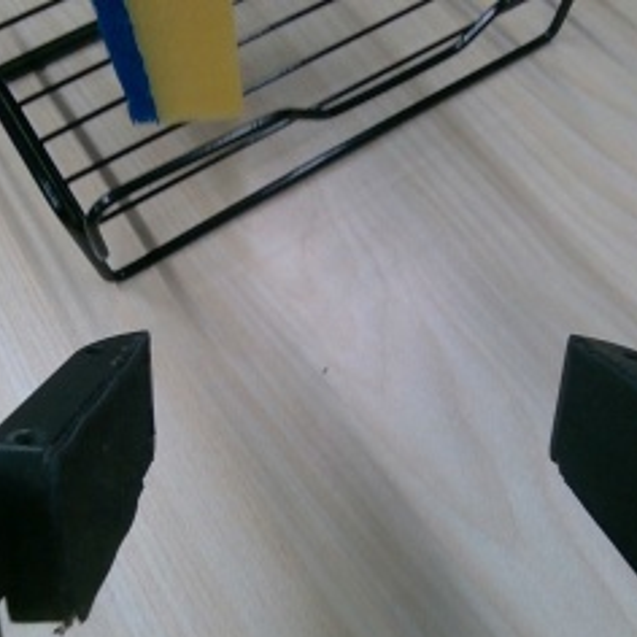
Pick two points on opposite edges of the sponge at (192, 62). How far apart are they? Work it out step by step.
Actual size ≈ 3.4 cm
Edge pixels: (112, 62), (238, 62)
Apparent size = 238 − 112 = 126 px
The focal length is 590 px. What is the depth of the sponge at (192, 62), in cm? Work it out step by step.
Distance from the camera = focal length × actual size / apparent size = 590 × 3.4 / 126 = 15.9 cm
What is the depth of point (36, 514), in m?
0.07
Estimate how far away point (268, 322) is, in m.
0.19
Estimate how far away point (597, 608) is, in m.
0.16
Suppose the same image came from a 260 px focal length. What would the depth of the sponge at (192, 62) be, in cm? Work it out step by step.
Distance from the camera = focal length × actual size / apparent size = 260 × 3.4 / 126 = 7.0 cm
